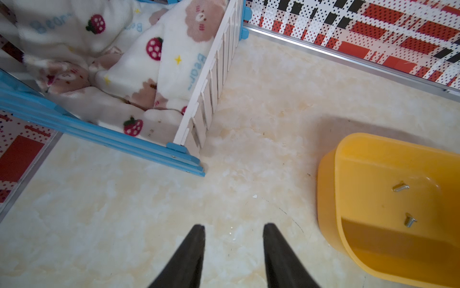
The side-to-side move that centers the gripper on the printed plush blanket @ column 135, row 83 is 14.8 cm to the left.
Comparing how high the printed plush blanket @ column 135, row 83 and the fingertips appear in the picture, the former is higher.
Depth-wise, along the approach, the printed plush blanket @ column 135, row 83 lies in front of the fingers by 19.4 cm.
